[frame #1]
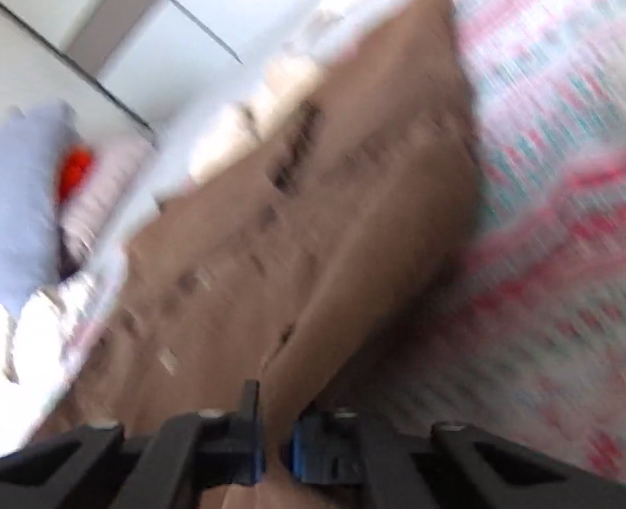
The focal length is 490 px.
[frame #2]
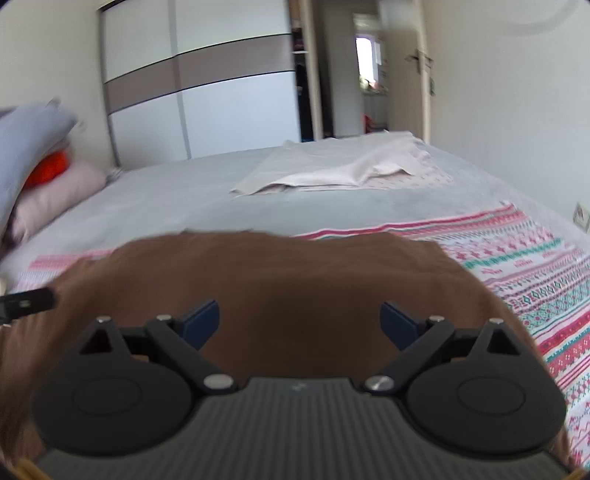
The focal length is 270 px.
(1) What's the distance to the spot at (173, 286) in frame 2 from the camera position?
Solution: 25.9 cm
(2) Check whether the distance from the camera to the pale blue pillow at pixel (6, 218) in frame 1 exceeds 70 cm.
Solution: yes
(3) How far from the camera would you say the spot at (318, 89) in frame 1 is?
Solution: 55.7 cm
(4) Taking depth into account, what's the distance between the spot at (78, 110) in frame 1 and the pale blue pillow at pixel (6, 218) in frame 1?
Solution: 147.6 cm
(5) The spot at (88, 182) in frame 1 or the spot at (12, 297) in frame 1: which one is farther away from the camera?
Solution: the spot at (88, 182) in frame 1
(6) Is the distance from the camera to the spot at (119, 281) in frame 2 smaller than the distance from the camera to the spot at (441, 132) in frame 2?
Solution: yes
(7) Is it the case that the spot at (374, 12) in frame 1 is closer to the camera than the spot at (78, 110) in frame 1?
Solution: yes
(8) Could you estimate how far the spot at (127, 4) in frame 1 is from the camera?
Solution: 228.5 cm
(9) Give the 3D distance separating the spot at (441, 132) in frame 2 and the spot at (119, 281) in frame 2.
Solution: 201.1 cm
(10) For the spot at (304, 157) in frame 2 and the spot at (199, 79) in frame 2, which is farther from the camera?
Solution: the spot at (199, 79) in frame 2
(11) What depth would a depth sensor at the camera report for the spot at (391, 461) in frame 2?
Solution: 3.3 cm
